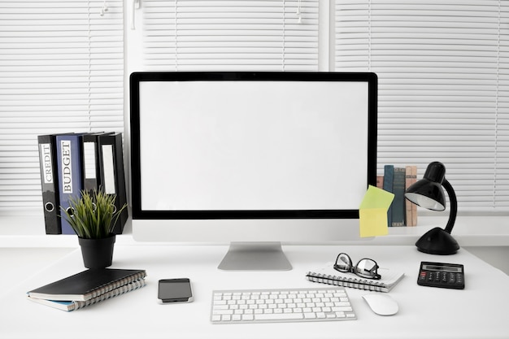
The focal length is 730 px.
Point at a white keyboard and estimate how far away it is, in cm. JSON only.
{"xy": [280, 306], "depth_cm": 156.9}
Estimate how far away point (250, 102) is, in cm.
183.9
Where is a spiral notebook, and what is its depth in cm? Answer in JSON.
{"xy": [87, 284], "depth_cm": 163.6}
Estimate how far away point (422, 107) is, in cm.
232.5
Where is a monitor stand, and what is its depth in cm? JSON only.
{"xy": [255, 257], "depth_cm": 190.3}
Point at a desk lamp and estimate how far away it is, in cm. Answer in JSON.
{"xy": [435, 202], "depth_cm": 190.5}
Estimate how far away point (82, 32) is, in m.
2.275
